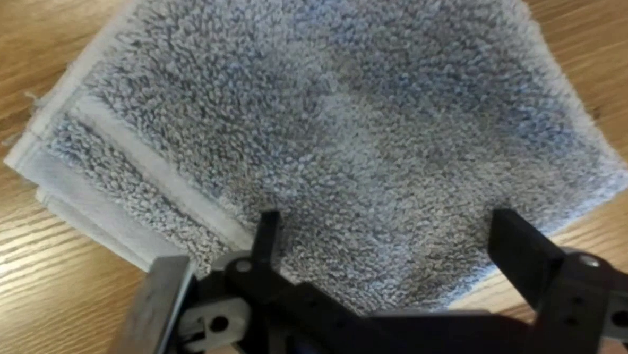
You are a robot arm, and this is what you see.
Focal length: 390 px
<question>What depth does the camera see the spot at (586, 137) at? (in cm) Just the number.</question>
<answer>16.1</answer>
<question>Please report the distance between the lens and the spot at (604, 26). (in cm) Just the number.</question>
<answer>16.1</answer>
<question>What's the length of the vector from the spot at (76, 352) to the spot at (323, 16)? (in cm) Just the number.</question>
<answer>20.9</answer>
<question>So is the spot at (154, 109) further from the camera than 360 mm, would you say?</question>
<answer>No.</answer>
